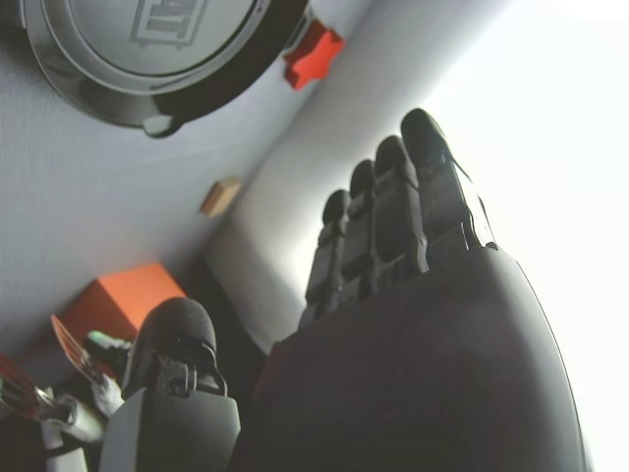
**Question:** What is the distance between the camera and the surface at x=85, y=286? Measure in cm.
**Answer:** 37.9 cm.

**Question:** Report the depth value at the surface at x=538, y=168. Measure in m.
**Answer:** 0.326 m.

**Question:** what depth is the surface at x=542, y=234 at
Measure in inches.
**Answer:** 13.9 in.

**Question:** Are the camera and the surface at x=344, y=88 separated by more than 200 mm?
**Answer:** Yes.

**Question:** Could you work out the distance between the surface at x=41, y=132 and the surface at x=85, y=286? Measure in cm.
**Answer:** 25.9 cm.

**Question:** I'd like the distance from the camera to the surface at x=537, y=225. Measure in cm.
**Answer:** 35.1 cm.

